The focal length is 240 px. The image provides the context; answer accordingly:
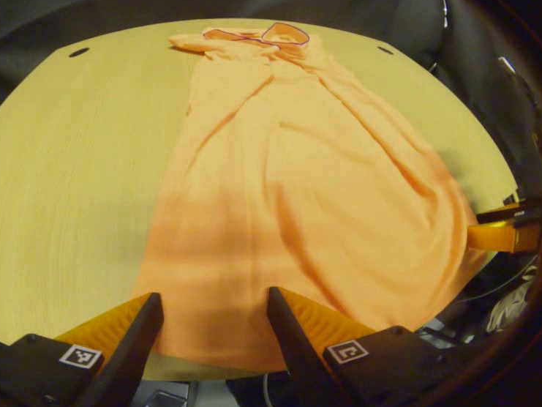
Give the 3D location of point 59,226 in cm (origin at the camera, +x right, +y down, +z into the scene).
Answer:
(-17.3, 2.6, 13.5)

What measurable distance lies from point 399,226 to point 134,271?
220 millimetres

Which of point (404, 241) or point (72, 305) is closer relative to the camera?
point (72, 305)

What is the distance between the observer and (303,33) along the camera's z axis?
33.0 cm

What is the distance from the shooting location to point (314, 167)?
0.20 m

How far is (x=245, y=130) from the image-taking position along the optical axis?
19.9 cm

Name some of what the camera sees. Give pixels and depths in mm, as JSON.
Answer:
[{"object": "soft orange knit shirt", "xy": [299, 188], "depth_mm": 184}]

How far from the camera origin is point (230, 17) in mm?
476

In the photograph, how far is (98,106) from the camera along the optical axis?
21.0 centimetres

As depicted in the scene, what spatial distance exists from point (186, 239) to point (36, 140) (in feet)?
0.84

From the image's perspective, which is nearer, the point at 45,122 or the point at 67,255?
the point at 67,255

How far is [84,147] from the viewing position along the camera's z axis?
177 mm

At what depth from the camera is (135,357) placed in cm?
7.0

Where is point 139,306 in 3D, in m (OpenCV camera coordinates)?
(-0.070, 0.069, 0.105)

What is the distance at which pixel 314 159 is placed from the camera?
0.665ft

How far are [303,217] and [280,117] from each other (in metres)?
0.12

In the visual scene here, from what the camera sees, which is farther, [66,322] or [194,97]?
[194,97]

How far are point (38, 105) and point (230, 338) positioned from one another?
1.455ft
